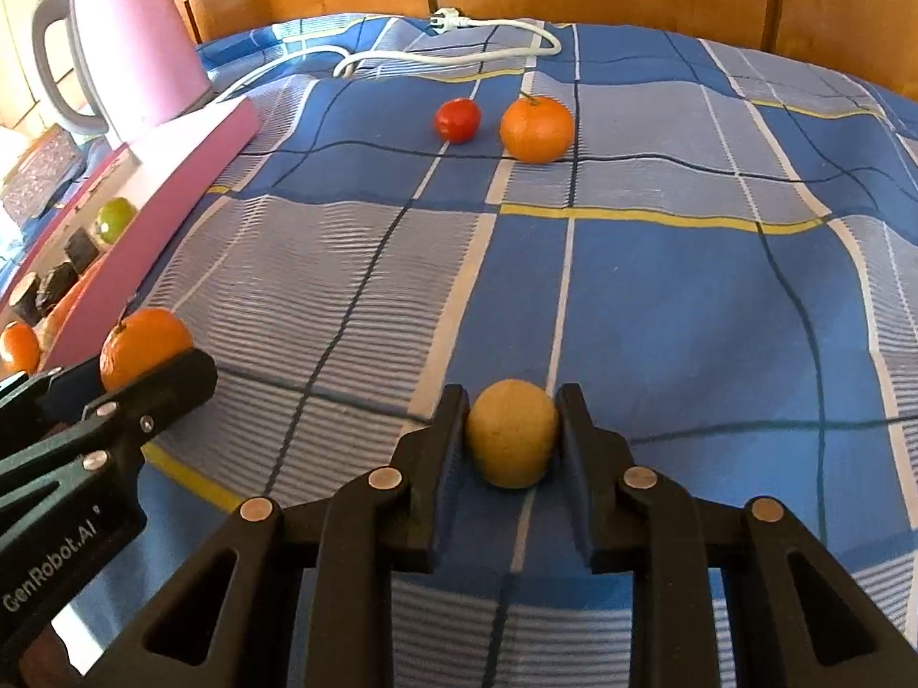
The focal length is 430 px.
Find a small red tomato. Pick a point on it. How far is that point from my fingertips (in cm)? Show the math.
Where the fingertips would meet: pixel (513, 399), depth ≈ 12.9 cm
Small red tomato: pixel (459, 120), depth ≈ 23.5 cm
Ahead = object depth - fingertip depth = 23.5 - 12.9 = 10.6 cm
Right of the fingertips ≈ -3.0 cm
Down from the fingertips ≈ -12.9 cm
Distance = sqrt(ahead^2 + right^2 + down^2) = sqrt(10.6^2 + (-3.0)^2 + (-12.9)^2) = 17.0 cm
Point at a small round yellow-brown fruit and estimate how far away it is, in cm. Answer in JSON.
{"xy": [513, 442], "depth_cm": 10.1}
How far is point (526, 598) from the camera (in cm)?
8.8
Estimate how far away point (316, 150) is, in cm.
24.9
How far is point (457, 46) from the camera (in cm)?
33.3
